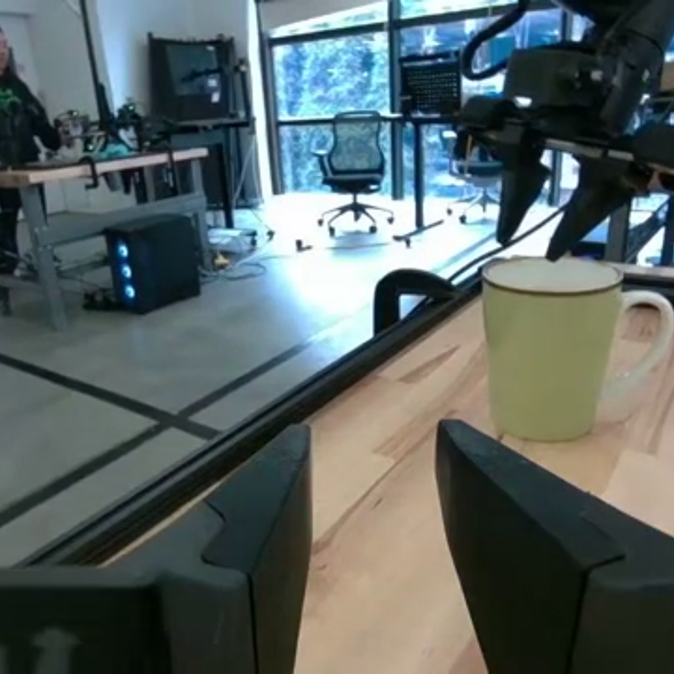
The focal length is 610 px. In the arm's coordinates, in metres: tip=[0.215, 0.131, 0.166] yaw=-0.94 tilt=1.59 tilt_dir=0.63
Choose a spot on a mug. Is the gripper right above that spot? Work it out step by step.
Mug: at (556, 302)
Going straight down, the gripper lands: below the image
Offset right in the image: about 0.142 m
Offset up in the image: about 0.284 m
Image right, in the arm's axes = (cos(yaw), sin(yaw)) = (cos(-0.94), sin(-0.94)) = (0.590, -0.808)
Image up, in the arm's axes = (-sin(yaw), cos(yaw)) = (0.808, 0.590)
Move = offset right * image right + offset up * image up = 0.142 * (0.590, -0.808) + 0.284 * (0.808, 0.590) = (0.313, 0.053) m
Goal = tip + move = (0.215, 0.131) + (0.313, 0.053) = (0.528, 0.184) m
Length of the move = sqrt(0.313^2 + 0.053^2) = 0.317 m
Lined up (within 0.02 m)? 0.317 >= 0.02, so no
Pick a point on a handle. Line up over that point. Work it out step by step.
Handle: at (631, 377)
Going straight down, the gripper lands: below the image
Offset right in the image: about 0.232 m
Offset up in the image: about 0.348 m
Image right, in the arm's axes = (cos(yaw), sin(yaw)) = (cos(-0.94), sin(-0.94)) = (0.590, -0.808)
Image up, in the arm's axes = (-sin(yaw), cos(yaw)) = (0.808, 0.590)
Move = offset right * image right + offset up * image up = 0.232 * (0.590, -0.808) + 0.348 * (0.808, 0.590) = (0.418, 0.018) m
Goal = tip + move = (0.215, 0.131) + (0.418, 0.018) = (0.633, 0.149) m
Length of the move = sqrt(0.418^2 + 0.018^2) = 0.418 m
Lined up to begin with (within 0.02 m)? 0.418 >= 0.02, so no
